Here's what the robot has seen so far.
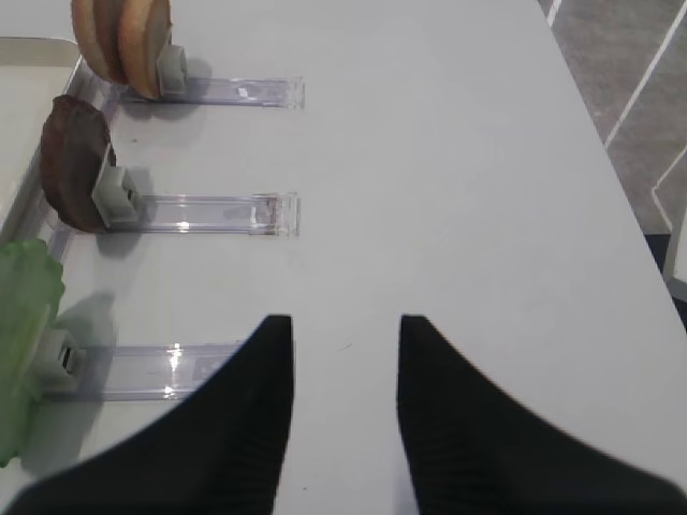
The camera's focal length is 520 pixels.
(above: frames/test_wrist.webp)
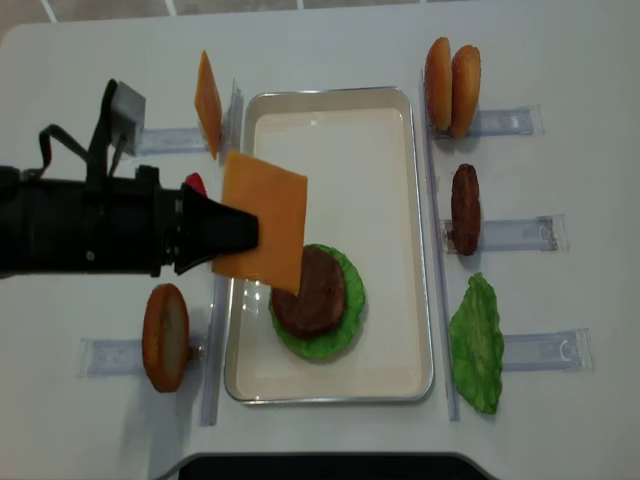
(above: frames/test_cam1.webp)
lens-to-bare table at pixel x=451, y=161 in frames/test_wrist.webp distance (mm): 427
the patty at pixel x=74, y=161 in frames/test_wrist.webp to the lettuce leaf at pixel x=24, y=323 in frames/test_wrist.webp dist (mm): 96
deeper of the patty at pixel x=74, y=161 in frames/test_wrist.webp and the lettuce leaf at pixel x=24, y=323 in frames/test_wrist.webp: patty
